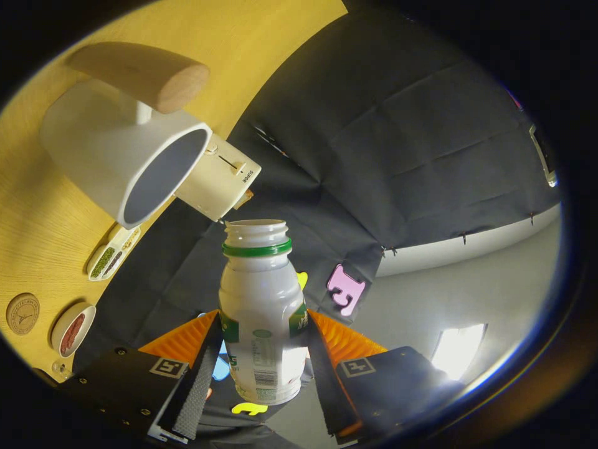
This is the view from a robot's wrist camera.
Need depth of the bottle at pixel (x=261, y=312) from the camera. [cm]
9.7 cm

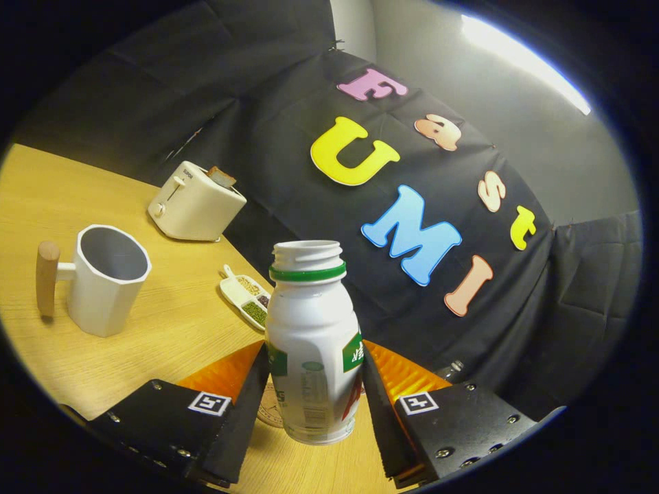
Need depth of the wooden table at pixel (x=174, y=328) from the camera. [cm]
23.3 cm

